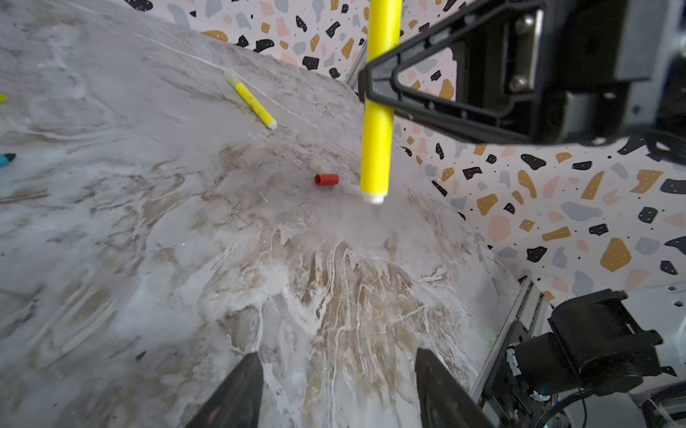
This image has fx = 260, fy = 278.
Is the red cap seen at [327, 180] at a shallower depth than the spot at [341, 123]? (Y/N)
Y.
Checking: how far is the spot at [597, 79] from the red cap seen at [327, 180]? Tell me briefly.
Estimated: 322 mm.
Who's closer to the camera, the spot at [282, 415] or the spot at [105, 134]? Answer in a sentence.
The spot at [282, 415] is closer.
